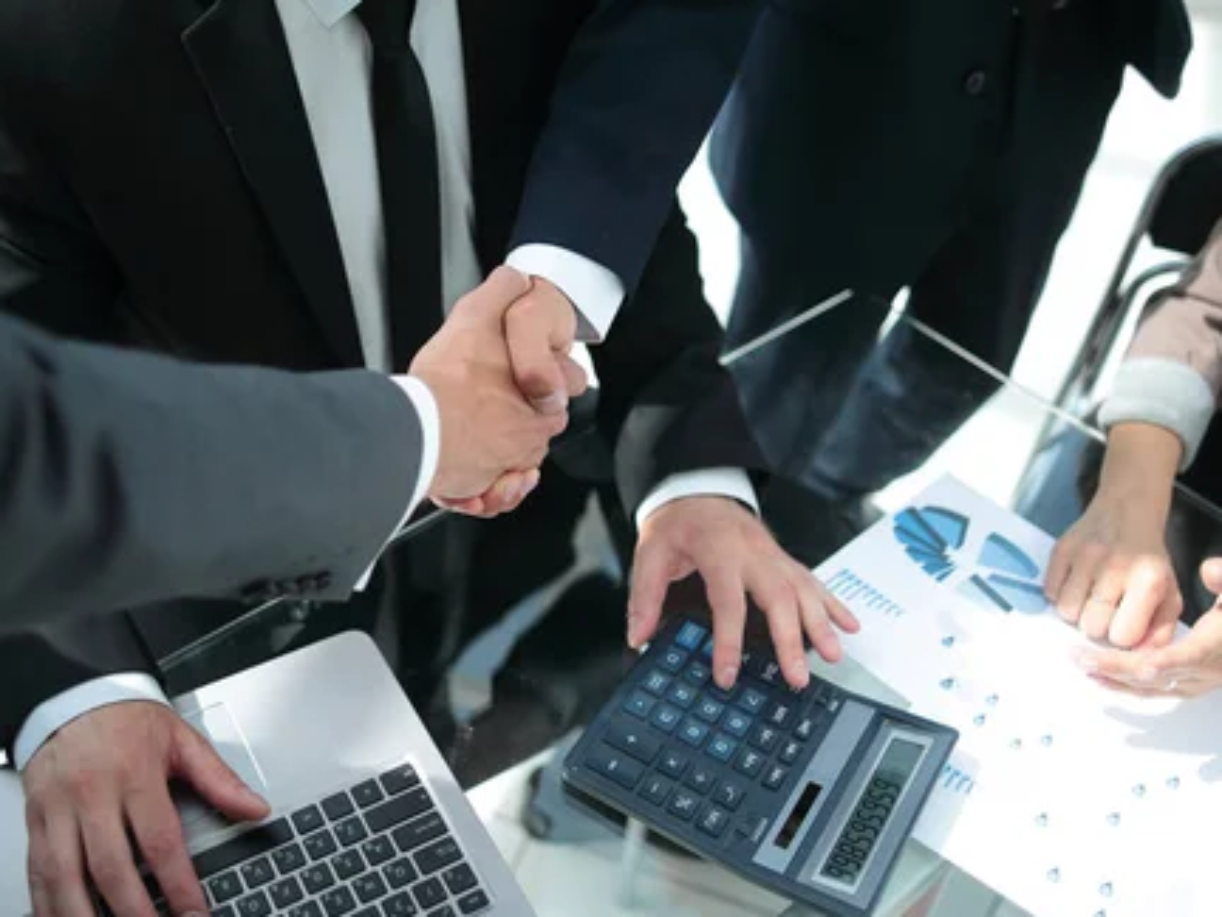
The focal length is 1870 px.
**Question:** the depth at the office chair? Round it. Write numbers in words.
**Answer:** one hundred sixty-three centimetres

**Question:** Find the depth of the calculator. Round it. Write numbers in words.
**Answer:** one hundred ten centimetres

**Question:** What's the distance to the white shirt cuff at (x=425, y=451) from the camera position? Round it. Write numbers in words.
**Answer:** one hundred centimetres

**Question:** Depth estimate for the black necktie at (x=405, y=168), please. Round it. Write numbers in words.
**Answer:** one hundred twenty-six centimetres

**Question:** Depth of point (x=1113, y=556) from the viewer? Round it. Write numbers in words.
**Answer:** one hundred twenty-two centimetres

**Question:** closest to cam between point (x=176, y=847) and point (x=233, y=239)?
**Answer:** point (x=176, y=847)

**Question:** Can you tell how far point (x=776, y=629) is from the camera? Round it. Write numbers in words.
**Answer:** one hundred sixteen centimetres

